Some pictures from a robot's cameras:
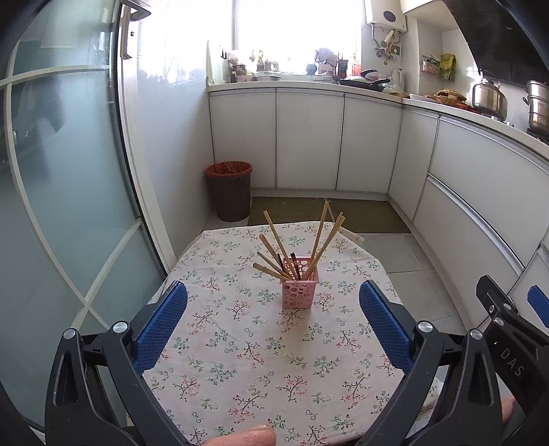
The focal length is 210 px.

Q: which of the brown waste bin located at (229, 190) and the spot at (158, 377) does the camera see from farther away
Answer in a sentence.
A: The more distant is the brown waste bin located at (229, 190).
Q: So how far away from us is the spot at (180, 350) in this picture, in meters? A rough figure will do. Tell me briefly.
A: Looks like 0.36 meters.
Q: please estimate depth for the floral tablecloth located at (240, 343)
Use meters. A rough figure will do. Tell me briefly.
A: Maybe 0.39 meters.
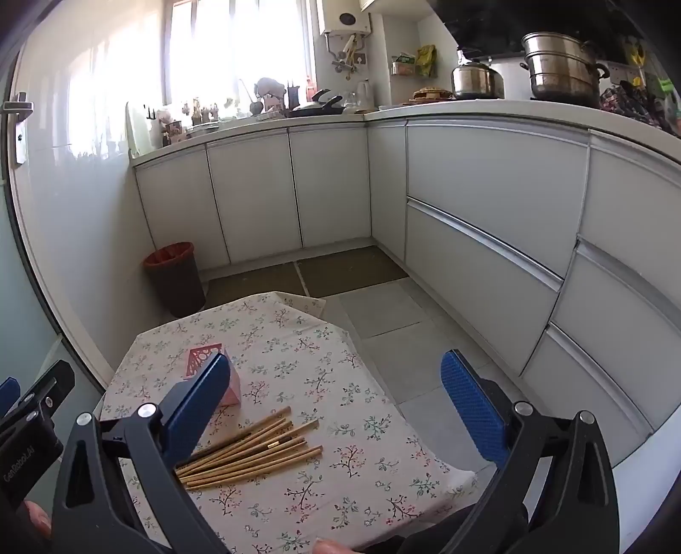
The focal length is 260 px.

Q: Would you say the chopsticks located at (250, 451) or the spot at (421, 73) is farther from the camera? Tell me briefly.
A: The spot at (421, 73).
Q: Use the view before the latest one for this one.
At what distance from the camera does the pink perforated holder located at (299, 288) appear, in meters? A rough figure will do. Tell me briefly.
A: 0.42 meters.
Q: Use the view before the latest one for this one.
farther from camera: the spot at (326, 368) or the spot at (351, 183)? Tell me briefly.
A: Looks like the spot at (351, 183).
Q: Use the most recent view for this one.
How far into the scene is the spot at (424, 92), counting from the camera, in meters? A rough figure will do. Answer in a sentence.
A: The camera is 1.07 meters from the spot at (424, 92).
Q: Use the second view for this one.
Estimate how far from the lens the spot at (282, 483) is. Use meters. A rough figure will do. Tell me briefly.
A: Roughly 0.30 meters.
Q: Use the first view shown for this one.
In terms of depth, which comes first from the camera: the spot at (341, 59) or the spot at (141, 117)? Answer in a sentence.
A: The spot at (141, 117) is closest.
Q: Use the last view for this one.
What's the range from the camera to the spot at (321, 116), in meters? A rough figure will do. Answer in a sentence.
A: I'd say 1.09 meters.
